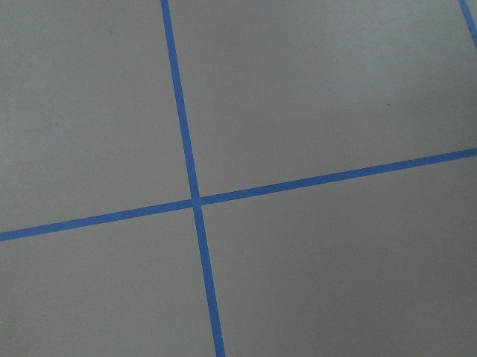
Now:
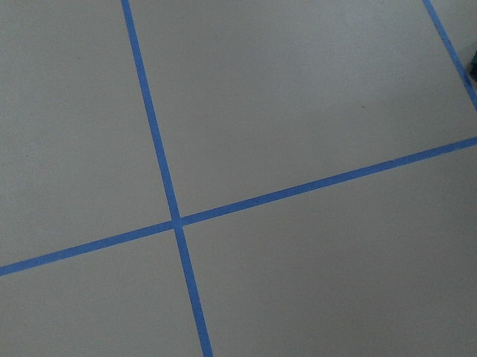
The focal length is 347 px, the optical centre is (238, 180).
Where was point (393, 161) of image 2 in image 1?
[413, 160]
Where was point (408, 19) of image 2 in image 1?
[442, 20]
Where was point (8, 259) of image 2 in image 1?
[33, 222]
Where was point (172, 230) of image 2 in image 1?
[191, 209]
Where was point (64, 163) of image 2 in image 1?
[91, 135]
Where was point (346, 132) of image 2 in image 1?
[369, 128]
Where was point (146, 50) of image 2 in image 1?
[178, 30]
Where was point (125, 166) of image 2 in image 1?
[150, 143]
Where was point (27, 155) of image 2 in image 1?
[57, 124]
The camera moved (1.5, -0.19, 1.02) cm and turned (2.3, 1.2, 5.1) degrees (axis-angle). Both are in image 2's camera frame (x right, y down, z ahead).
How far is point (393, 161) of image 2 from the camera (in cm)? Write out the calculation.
Same point in image 1: (413, 160)
Lens distortion: small
With the camera's turn undone = (413, 160) rotated by (-2.3, -1.2, -5.1) degrees = (402, 159)
Parallax in x = 402 - 393 = 9 px, too small to triangulate
Estimated depth ≈ 42.0 cm
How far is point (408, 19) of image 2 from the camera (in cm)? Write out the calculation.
Same point in image 1: (442, 20)
Lens distortion: small
With the camera's turn undone = (442, 20) rotated by (-2.3, -1.2, -5.1) degrees = (415, 22)
Parallax in x = 415 - 408 = 7 px, too small to triangulate
Estimated depth ≈ 46.9 cm
